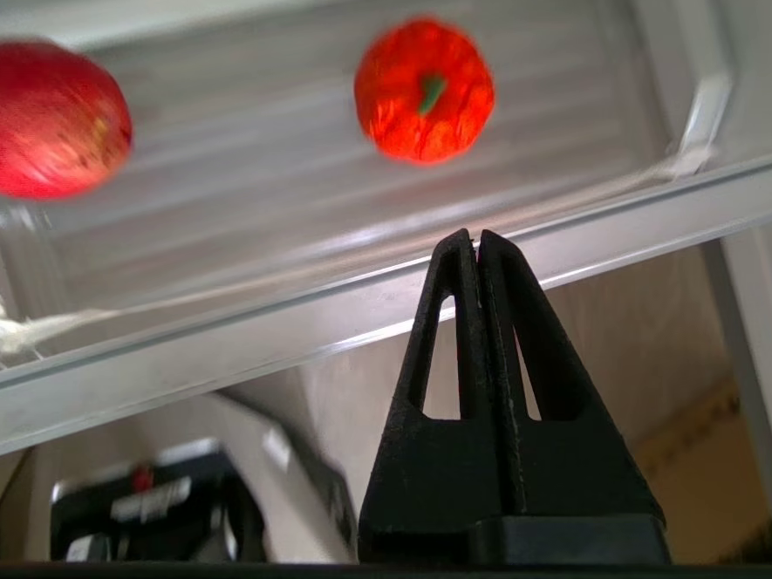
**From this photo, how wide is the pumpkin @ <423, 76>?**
around 7.3 centimetres

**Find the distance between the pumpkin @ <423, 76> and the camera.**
around 28.7 centimetres

